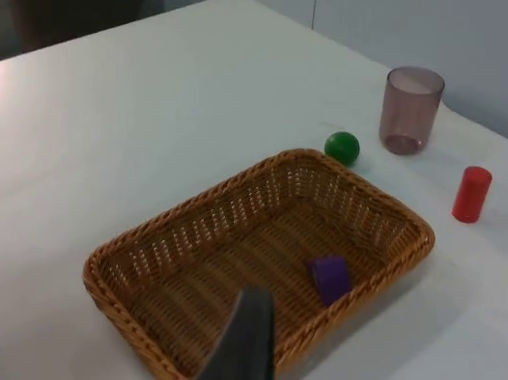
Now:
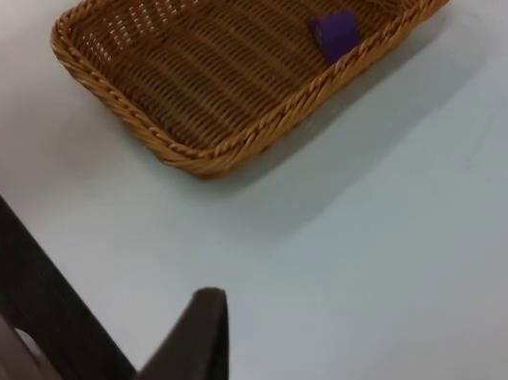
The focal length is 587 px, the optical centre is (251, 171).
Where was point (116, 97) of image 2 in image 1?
[134, 329]
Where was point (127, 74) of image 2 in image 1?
[143, 301]
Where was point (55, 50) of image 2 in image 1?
[85, 282]
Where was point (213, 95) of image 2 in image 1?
[219, 326]
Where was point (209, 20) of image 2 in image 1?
[219, 255]
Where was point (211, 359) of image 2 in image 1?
on the gripper
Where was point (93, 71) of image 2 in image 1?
[116, 303]
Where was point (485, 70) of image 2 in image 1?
[463, 317]
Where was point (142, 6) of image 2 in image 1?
[163, 242]
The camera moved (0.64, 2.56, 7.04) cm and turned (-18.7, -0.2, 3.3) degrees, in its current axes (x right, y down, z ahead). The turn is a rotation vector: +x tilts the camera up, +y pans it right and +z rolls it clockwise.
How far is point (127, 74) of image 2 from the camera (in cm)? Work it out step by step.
Same point in image 1: (143, 301)
Lens distortion: small
Without the rotation = (143, 301) rotated by (18.7, 0.2, -3.3) degrees = (149, 113)
Parallax in y = 113 - 74 = 39 px
Pixels from centre = 113 - 171 = -58 px
Depth = (focal length · move down - pixels from centre · move ahead) / parallax = (587 · 2.56 - (-58) · 7.04) / 39 = (1502.72 - (-408.32)) / 39 = 1911.04 / 39 = 49.0 cm
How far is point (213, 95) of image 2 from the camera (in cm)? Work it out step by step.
Same point in image 1: (219, 326)
Lens distortion: small
Without the rotation = (219, 326) rotated by (18.7, 0.2, -3.3) degrees = (225, 132)
Parallax in y = 132 - 95 = 37 px
Pixels from centre = 132 - 171 = -39 px
Depth = (focal length · move down - pixels from centre · move ahead) / parallax = (587 · 2.56 - (-39) · 7.04) / 37 = (1502.72 - (-274.56)) / 37 = 1777.28 / 37 = 48.0 cm
